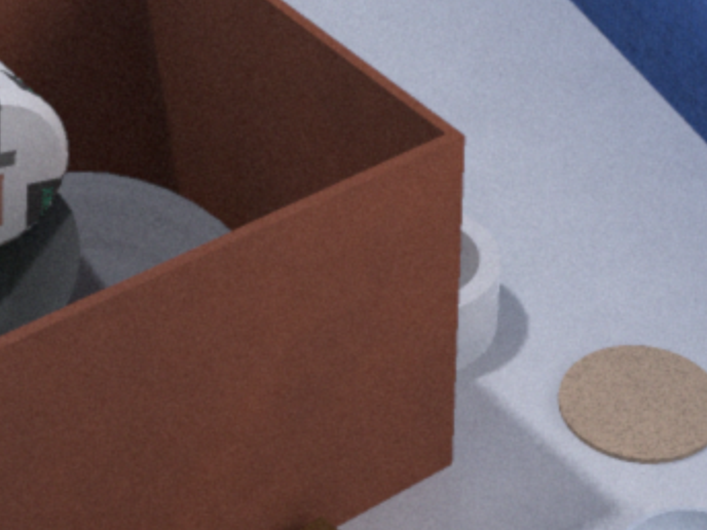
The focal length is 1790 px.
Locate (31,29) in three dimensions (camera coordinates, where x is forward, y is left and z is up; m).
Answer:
(1.017, 0.184, 0.135)

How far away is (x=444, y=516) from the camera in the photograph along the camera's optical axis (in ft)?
3.096

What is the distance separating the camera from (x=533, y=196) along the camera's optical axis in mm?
1152

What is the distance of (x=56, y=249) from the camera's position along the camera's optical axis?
87.5cm

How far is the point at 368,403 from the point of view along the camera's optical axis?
2.941 feet

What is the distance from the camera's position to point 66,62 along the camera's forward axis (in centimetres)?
104.5

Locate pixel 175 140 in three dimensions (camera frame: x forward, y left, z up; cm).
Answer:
(109.2, 10.9, 7.6)

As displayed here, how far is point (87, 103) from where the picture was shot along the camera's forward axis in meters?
1.071

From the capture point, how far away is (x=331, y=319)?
843 millimetres

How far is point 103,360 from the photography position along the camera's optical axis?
30.05 inches

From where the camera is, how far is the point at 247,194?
1.037m
